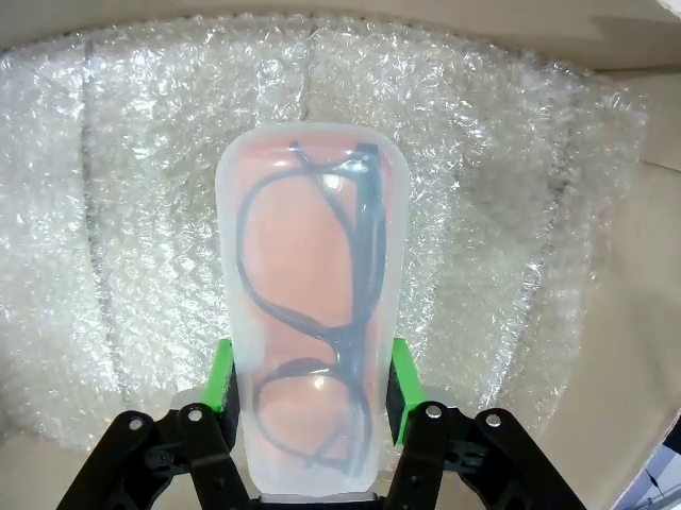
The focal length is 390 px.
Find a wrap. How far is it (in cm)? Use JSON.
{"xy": [129, 213], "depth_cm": 14.7}
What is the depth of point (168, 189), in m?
0.144
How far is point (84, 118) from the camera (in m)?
0.128
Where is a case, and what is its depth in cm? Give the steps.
Position in the image: (311, 308)
Opposite edges: (229, 309), (396, 309)
Span in pixels = 396 - 229 = 167 px
True span ≈ 5.7 cm
Distance = focal length * true span / span in pixels = 390 * 5.7 / 167 = 13.3 cm
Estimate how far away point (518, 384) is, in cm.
17.5
